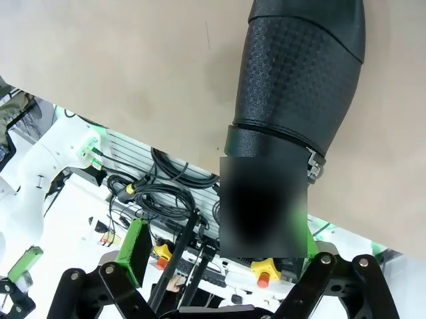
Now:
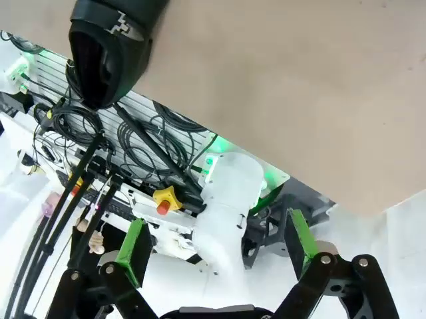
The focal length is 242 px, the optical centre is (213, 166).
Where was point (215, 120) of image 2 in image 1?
[360, 224]
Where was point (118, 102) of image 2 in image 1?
[217, 182]
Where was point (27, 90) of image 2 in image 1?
[102, 166]
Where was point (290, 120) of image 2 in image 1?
out of view
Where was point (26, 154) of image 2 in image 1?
[99, 221]
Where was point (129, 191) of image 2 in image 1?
[223, 262]
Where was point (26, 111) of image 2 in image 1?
[99, 184]
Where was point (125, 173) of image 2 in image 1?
[217, 244]
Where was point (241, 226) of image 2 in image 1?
hidden
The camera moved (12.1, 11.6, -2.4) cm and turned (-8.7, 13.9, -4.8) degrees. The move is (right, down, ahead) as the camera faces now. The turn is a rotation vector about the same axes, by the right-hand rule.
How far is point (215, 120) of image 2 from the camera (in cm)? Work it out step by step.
In image 1: (360, 224)
Lens distortion: too large to triangulate
Depth ≈ 35.9 cm
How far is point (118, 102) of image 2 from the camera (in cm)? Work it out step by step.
In image 1: (217, 182)
Lens distortion: too large to triangulate
Depth ≈ 60.5 cm
